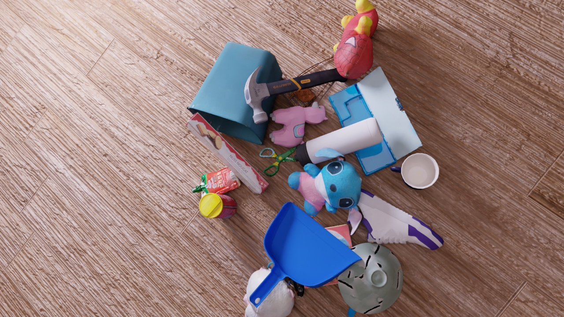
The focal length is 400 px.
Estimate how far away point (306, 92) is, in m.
1.13
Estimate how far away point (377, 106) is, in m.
1.05
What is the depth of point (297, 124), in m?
1.09
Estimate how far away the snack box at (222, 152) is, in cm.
109.9
